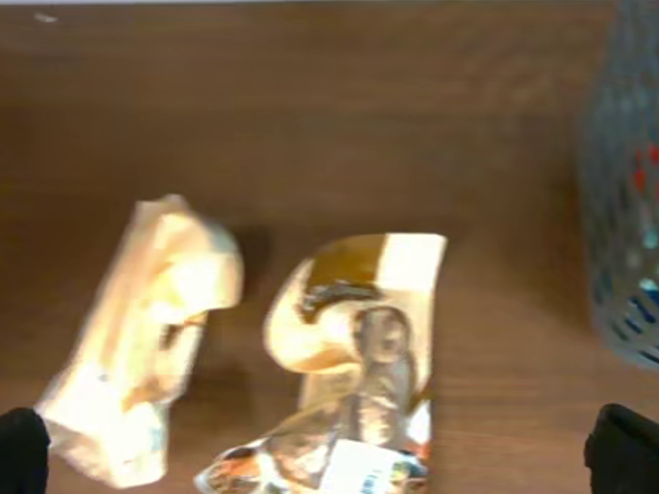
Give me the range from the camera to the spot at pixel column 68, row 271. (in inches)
17.2
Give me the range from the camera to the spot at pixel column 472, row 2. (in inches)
20.8
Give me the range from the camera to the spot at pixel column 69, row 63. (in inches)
21.8
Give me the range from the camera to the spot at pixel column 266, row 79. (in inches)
20.1
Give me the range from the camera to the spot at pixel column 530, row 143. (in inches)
17.4
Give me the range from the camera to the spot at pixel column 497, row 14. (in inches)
20.3
